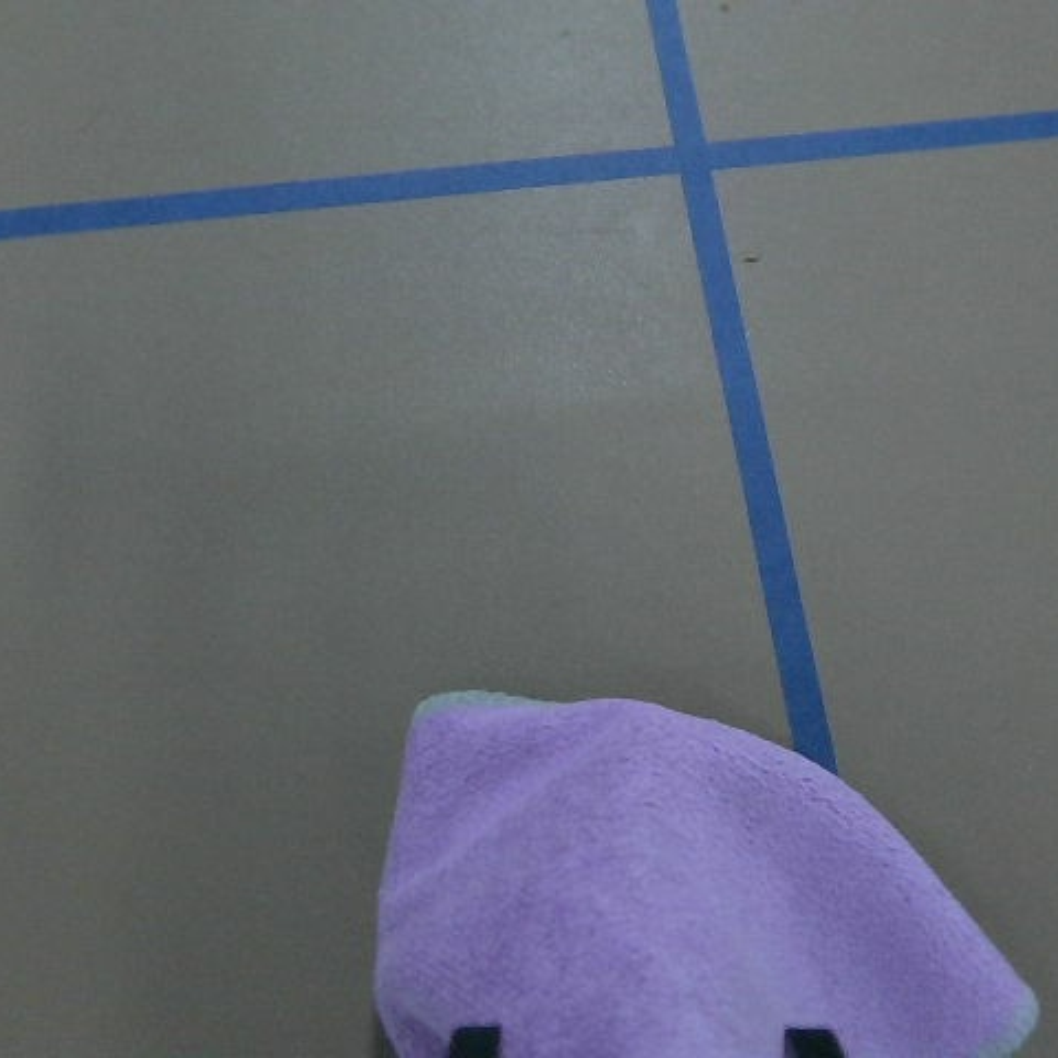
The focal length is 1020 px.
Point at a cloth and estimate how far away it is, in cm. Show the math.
Position in the image: (677, 895)
Endpoints: (382, 873), (935, 873)
Size in pixels = 935 - 382 = 553 px
True size ~ 12.3 cm
Depth = focal length * true size / size in pixels = 1020 * 12.3 / 553 = 22.7 cm
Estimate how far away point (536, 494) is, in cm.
28.4
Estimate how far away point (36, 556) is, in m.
0.27
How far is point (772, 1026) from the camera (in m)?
0.20
